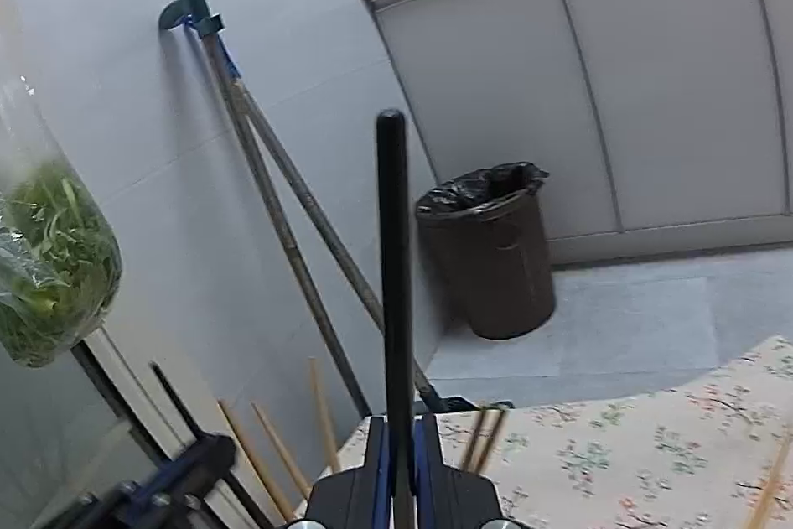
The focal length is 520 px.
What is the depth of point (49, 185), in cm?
22.1
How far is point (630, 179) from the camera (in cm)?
101.0
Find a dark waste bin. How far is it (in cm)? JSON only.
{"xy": [479, 224], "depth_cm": 92.2}
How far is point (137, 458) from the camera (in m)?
0.389
